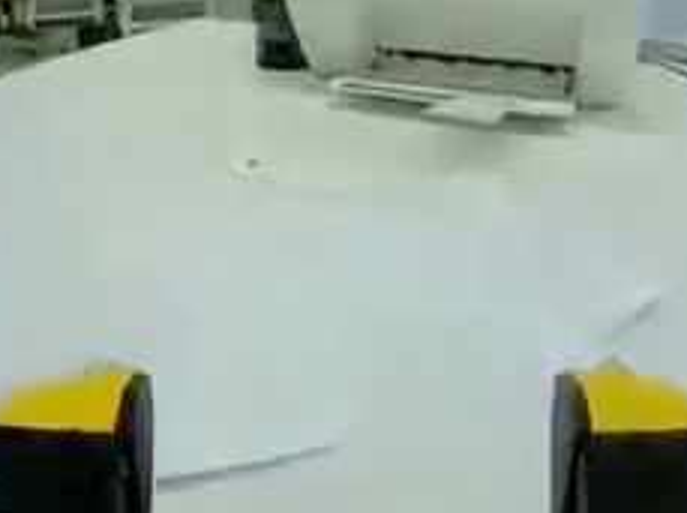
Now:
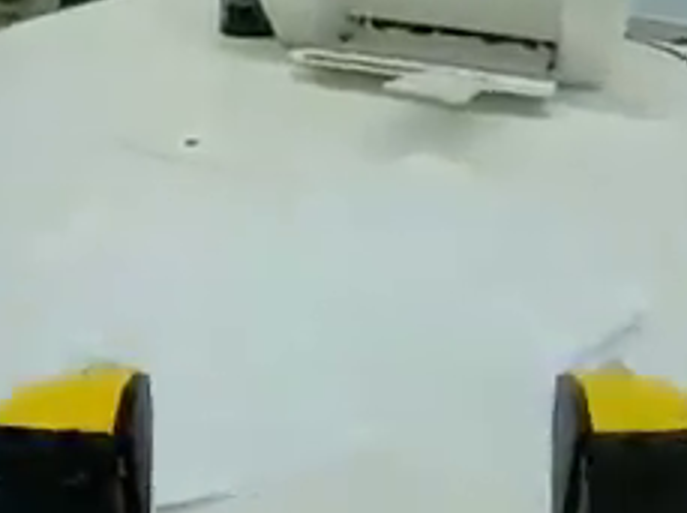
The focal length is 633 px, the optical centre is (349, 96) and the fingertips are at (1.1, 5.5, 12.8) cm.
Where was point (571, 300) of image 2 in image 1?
[582, 300]
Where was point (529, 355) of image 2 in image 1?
[534, 355]
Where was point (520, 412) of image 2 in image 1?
[526, 411]
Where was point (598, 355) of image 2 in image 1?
[600, 350]
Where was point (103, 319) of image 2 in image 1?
[141, 330]
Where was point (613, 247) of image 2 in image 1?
[632, 244]
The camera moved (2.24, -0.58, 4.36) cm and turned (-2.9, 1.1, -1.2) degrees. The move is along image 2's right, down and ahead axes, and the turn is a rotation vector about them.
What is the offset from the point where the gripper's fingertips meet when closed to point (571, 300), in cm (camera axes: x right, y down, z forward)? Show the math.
Same point in image 1: (582, 300)
Lens distortion: too large to triangulate
Estimated depth ≈ 29.9 cm
Right of the camera ≈ 11.4 cm
Down from the camera ≈ 10.5 cm
From the fingertips = (right, down, depth) − fingertips = (11.4, 10.5, 29.9) − (1.1, 5.5, 12.8) = (10.3, 5.0, 17.1) cm
Between the fingers? no
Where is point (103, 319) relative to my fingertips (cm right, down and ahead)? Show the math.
Same point in image 1: (141, 330)
Lens distortion: too large to triangulate
Estimated depth ≈ 27.4 cm
Right of the camera ≈ -11.8 cm
Down from the camera ≈ 10.7 cm
From the fingertips = (right, down, depth) − fingertips = (-11.8, 10.7, 27.4) − (1.1, 5.5, 12.8) = (-12.9, 5.2, 14.6) cm
Between the fingers? no
